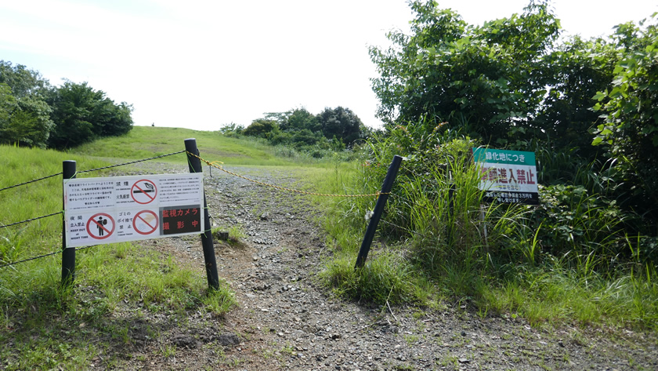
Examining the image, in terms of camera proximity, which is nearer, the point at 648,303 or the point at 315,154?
the point at 648,303

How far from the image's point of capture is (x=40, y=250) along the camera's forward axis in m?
3.90

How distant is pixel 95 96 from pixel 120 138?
4529 mm

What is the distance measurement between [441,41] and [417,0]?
60.5 inches

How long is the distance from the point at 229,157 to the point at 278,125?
1338cm

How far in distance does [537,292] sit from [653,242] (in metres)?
1.70

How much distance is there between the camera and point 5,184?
5.52 m

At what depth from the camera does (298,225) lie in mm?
6023

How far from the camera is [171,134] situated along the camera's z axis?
24.7 m

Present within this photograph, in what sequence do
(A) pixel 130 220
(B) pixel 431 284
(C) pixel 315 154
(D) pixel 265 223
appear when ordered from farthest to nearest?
(C) pixel 315 154 → (D) pixel 265 223 → (B) pixel 431 284 → (A) pixel 130 220

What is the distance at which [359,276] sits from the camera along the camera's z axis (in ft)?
13.1

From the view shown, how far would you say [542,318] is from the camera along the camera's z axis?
3441mm

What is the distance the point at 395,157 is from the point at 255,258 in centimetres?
237

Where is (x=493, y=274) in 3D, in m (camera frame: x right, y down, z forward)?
(1.88, 1.02, 4.17)

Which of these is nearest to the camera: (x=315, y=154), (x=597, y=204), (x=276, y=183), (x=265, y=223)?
(x=597, y=204)

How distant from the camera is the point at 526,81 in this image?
22.1 feet

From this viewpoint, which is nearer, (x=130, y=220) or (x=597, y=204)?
(x=130, y=220)

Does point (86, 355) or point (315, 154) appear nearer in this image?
point (86, 355)

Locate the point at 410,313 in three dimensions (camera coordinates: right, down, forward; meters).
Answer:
(0.81, 1.26, 3.59)

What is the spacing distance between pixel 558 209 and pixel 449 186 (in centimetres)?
159

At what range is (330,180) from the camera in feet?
24.4

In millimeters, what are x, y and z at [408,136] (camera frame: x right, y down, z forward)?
(1285, -785, 5883)

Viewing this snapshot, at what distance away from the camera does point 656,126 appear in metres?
4.23
